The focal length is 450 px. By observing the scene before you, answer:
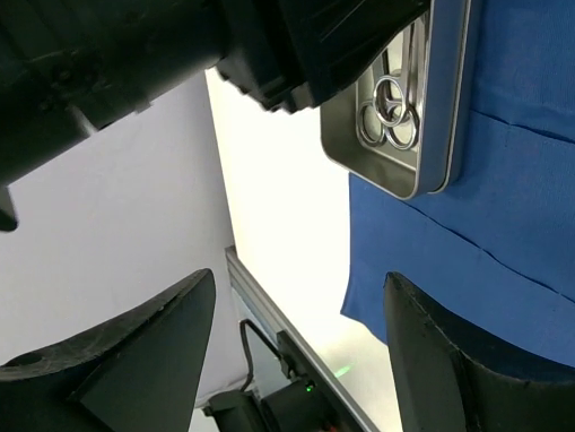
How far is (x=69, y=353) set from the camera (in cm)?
8.0

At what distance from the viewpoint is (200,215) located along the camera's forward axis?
68.6cm

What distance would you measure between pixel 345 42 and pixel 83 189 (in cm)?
51.1

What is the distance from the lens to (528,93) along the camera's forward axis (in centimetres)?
17.2

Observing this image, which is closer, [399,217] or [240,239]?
[399,217]

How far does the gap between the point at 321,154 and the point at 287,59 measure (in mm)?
194

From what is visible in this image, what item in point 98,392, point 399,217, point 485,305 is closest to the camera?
point 98,392

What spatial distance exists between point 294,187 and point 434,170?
0.213 m

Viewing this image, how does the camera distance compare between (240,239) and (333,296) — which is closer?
(333,296)

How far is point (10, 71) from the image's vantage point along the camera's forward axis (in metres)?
0.125

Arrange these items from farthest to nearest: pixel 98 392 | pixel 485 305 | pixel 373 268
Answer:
pixel 373 268 > pixel 485 305 > pixel 98 392

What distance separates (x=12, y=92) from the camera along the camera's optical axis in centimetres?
12.6

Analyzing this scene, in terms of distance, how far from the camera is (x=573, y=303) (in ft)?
0.591

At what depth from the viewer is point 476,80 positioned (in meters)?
0.193

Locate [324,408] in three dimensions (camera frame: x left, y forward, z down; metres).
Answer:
(-0.042, 0.486, 0.215)

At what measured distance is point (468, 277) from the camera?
0.234m

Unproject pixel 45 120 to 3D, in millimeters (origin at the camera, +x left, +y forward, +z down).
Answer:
(71, 135, -28)

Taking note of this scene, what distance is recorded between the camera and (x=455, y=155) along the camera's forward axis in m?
0.209

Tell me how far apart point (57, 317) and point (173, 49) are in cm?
61.5

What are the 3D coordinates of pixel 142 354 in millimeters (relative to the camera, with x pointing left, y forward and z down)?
(29, 89, 28)

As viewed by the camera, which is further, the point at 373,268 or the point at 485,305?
the point at 373,268

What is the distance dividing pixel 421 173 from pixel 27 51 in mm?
159

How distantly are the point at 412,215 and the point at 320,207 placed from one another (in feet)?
0.406
